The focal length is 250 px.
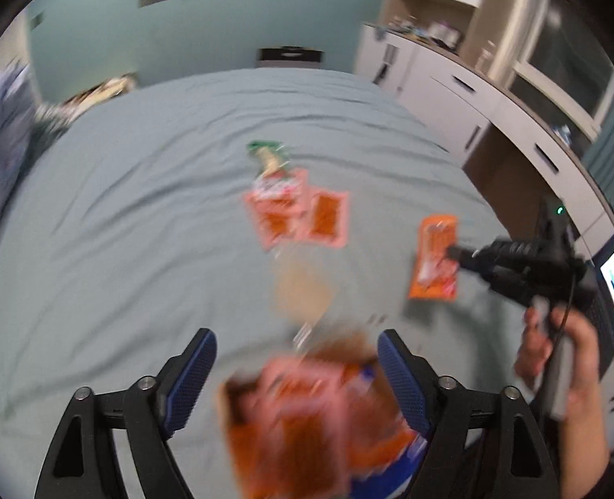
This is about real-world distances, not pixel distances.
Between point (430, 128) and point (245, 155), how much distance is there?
3.719 feet

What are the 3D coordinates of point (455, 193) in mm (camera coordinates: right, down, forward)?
(341, -132, 489)

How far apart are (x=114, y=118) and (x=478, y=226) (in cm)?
99.3

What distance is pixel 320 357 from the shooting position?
0.185 metres

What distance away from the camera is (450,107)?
0.961 meters

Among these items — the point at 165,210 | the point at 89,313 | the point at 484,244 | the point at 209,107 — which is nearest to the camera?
the point at 89,313

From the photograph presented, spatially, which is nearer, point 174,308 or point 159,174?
point 174,308

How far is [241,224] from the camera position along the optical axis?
0.349 metres

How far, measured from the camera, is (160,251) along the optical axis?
303mm

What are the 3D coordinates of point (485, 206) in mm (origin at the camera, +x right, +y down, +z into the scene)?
(443, -114, 498)

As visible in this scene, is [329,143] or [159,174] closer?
[159,174]

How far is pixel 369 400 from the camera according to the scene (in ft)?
0.578

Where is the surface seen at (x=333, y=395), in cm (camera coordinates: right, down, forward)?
(2.1, 11.2, 16.8)

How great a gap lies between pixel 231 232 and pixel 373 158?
1.091 feet

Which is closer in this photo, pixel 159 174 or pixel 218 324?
pixel 218 324

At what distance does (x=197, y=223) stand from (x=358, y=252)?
237mm

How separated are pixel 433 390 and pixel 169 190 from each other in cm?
42.9

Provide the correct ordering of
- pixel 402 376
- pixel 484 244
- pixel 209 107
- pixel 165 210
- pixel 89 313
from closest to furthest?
pixel 402 376, pixel 89 313, pixel 165 210, pixel 484 244, pixel 209 107

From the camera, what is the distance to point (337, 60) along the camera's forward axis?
1423mm

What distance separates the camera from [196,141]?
443 mm

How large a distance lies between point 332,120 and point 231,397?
594 mm

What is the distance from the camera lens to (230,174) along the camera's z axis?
401 millimetres

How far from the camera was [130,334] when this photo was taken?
0.769 feet
